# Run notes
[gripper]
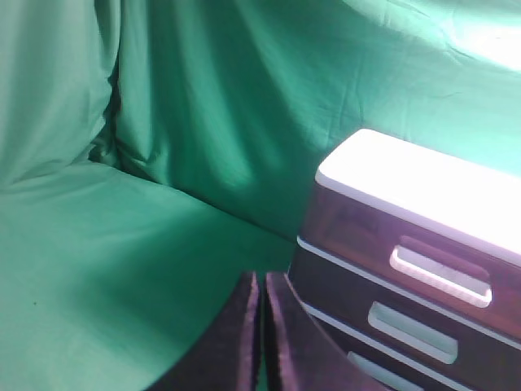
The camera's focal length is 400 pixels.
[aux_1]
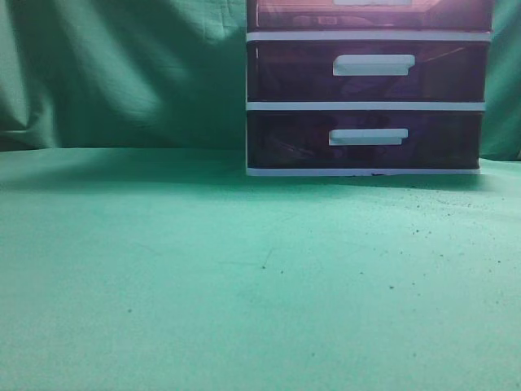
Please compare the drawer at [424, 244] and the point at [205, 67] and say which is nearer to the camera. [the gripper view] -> The drawer at [424, 244].
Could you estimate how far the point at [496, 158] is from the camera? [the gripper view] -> 57.9 centimetres.
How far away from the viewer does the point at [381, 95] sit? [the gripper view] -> 62.4 centimetres.
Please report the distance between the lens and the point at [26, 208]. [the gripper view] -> 76.6 centimetres.
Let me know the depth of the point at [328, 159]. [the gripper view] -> 52.2 centimetres.
